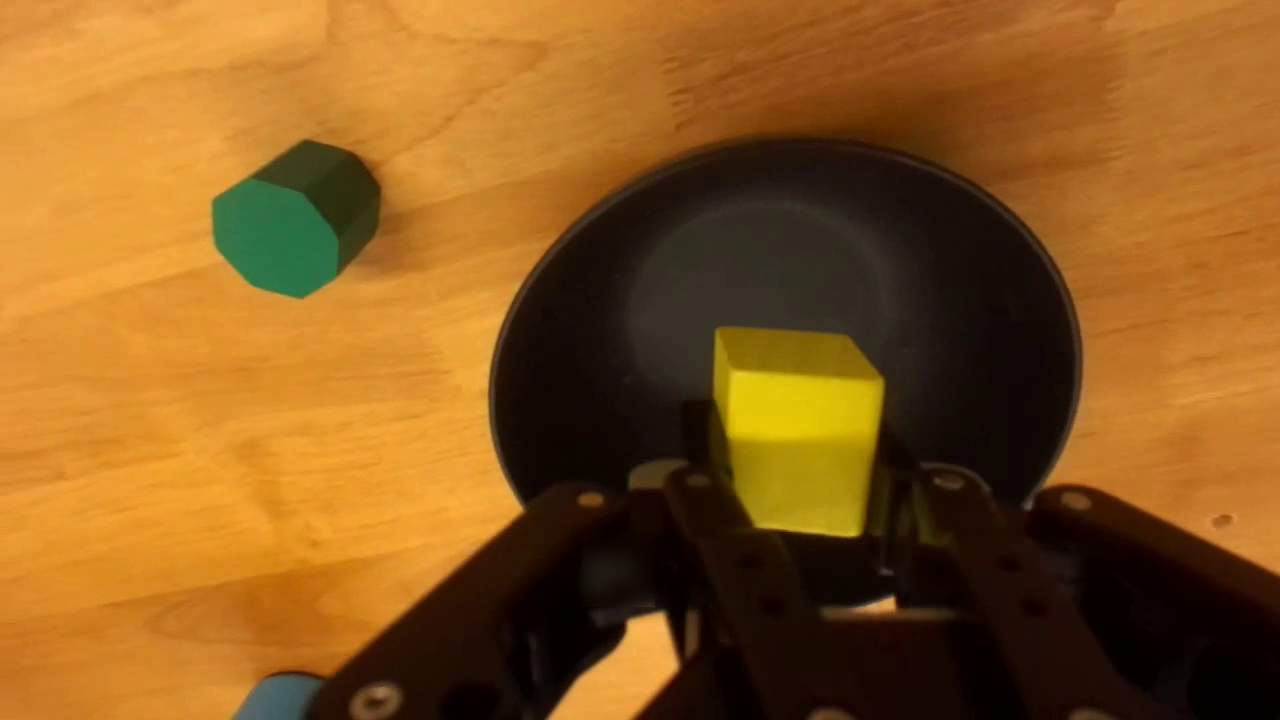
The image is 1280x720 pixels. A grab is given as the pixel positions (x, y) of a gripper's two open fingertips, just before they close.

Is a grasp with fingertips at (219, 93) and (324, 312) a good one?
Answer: Yes

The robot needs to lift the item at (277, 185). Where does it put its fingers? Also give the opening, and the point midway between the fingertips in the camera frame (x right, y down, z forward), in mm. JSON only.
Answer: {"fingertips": [[242, 133], [384, 272]], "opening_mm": 61, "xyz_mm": [-110, -53, 248]}

